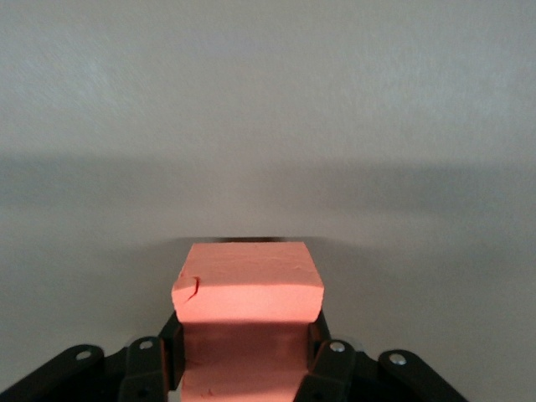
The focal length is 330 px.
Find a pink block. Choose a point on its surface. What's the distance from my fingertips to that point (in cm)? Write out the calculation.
Where the fingertips would meet: at (250, 327), depth ≈ 16.4 cm
Pink block: at (248, 297), depth ≈ 13.1 cm
Ahead = object depth − fingertip depth = 13.1 − 16.4 = -3.3 cm
Right of the fingertips ≈ 0.1 cm
Down from the fingertips ≈ -2.5 cm
Straight-line distance = √(ahead² + right² + down²) = √((-3.3)² + 0.1² + (-2.5)²) = 4.1 cm
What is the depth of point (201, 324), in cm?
13.4
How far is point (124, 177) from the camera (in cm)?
19.5
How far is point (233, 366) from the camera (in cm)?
13.9
